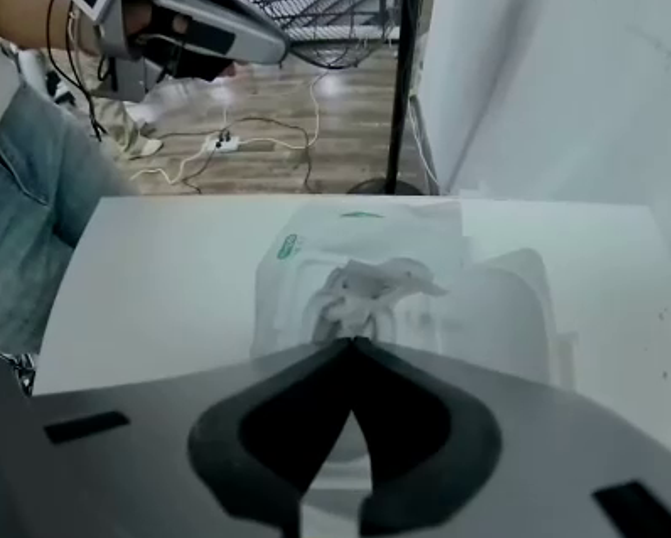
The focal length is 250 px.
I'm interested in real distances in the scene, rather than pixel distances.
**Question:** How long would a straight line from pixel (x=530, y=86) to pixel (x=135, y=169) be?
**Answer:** around 1.653 m

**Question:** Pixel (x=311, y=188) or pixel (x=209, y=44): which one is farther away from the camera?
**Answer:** pixel (x=311, y=188)

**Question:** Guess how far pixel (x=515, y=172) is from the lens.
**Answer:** around 0.400 m

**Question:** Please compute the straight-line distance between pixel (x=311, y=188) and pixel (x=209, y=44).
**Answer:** around 0.889 m

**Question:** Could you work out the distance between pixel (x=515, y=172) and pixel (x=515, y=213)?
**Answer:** around 0.339 m

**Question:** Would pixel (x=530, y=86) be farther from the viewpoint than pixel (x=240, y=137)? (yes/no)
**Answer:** no

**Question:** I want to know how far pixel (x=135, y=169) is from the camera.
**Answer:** around 1.114 m

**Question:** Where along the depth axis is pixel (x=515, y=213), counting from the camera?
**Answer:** around 0.169 m

